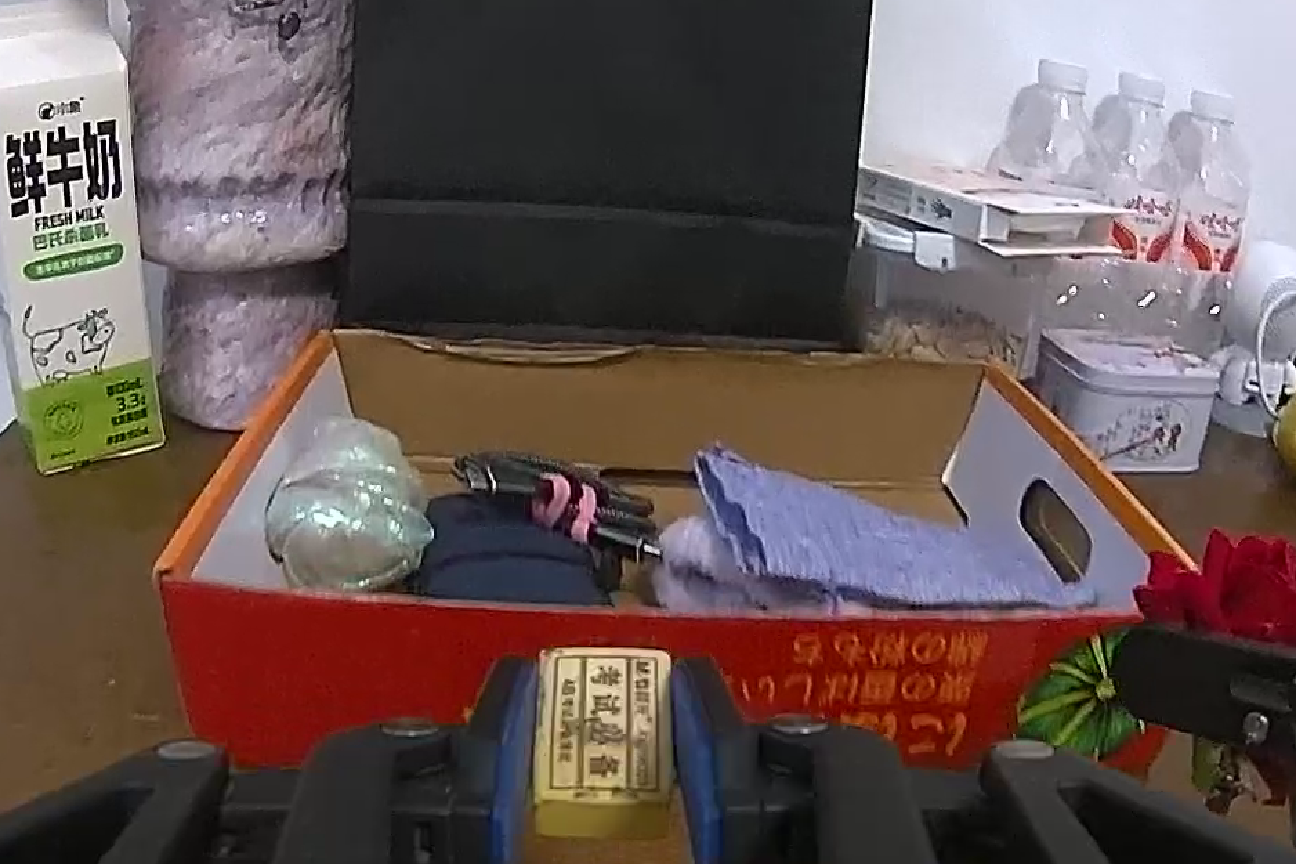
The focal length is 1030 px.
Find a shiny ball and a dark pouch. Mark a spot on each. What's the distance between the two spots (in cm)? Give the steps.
Shiny ball: pixel (347, 524), depth ≈ 35.4 cm
Dark pouch: pixel (513, 566), depth ≈ 36.9 cm
Difference across the image ≈ 6.0 cm
Depth difference = 36.9 - 35.4 = 1.5 cm
Total distance = √(difference across the image² + depth difference²) = √(6.0² + 1.5²) = 6.2 cm
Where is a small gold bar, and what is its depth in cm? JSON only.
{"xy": [603, 745], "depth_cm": 12.6}
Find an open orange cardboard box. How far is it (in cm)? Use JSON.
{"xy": [365, 683], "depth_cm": 28.2}
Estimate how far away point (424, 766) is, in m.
0.099
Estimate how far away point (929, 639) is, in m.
0.280
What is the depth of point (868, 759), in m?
0.095
